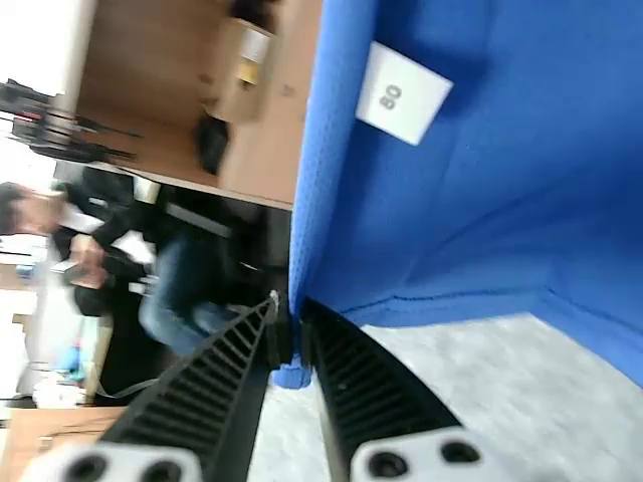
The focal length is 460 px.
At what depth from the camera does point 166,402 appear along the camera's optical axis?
8.9 cm

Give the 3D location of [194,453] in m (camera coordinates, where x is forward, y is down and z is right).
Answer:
(0.078, 0.037, -0.019)

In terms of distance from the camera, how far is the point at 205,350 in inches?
4.09

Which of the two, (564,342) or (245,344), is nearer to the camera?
(245,344)

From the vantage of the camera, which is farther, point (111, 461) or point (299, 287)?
point (299, 287)

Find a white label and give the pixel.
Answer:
[404,91]

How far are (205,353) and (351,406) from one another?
0.115 ft

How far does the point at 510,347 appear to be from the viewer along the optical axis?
0.20 m

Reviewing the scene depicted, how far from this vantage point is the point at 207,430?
83 mm

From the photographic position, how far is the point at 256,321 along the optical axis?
0.12m

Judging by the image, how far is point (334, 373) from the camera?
0.10m

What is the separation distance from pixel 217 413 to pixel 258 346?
0.080ft

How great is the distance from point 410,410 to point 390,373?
0.01m

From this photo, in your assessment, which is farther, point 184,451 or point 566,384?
point 566,384

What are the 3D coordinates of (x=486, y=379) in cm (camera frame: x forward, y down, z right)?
(21.2, 6.6, 8.2)

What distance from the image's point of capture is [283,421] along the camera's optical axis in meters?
0.41

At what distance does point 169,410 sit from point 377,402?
4.0cm

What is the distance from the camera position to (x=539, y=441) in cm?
18.7
